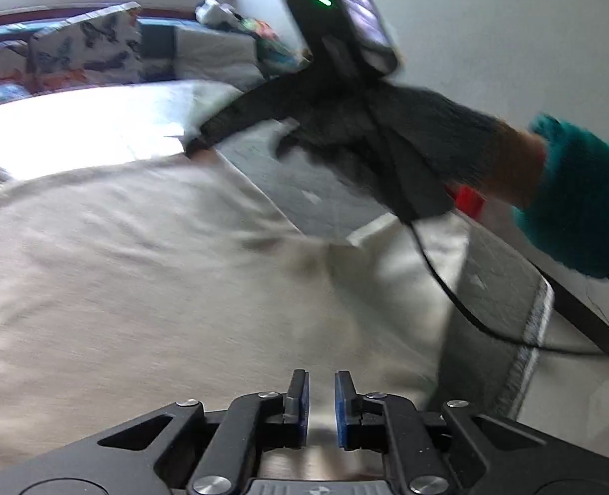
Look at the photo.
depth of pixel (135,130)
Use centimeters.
roughly 42.7 centimeters

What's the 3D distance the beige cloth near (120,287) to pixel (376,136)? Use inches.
roughly 7.2 inches

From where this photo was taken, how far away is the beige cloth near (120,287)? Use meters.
roughly 0.207 meters

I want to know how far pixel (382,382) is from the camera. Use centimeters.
roughly 20.0 centimeters

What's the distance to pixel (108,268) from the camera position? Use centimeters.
roughly 21.7 centimeters

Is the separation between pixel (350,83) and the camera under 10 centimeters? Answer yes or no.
no

